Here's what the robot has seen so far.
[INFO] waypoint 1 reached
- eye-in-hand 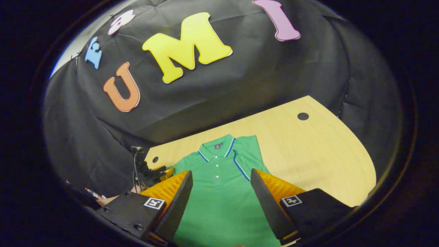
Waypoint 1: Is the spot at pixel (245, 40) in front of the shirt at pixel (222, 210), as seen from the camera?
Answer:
No.
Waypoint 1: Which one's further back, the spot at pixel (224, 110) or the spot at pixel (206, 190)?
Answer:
The spot at pixel (224, 110).
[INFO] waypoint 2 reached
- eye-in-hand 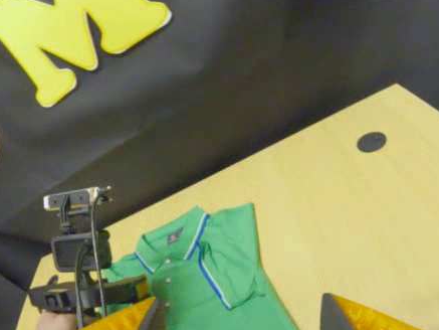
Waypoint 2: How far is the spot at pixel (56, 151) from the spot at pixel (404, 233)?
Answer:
71.1 centimetres.
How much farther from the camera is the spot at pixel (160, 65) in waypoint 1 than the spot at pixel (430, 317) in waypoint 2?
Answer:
20.5 centimetres.
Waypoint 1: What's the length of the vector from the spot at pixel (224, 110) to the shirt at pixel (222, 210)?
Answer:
50.2 centimetres.
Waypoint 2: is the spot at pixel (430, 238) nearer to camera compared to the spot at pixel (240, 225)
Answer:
Yes.
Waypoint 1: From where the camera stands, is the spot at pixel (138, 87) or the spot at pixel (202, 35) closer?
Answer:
The spot at pixel (202, 35).
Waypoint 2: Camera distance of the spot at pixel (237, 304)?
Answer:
40.4 centimetres.
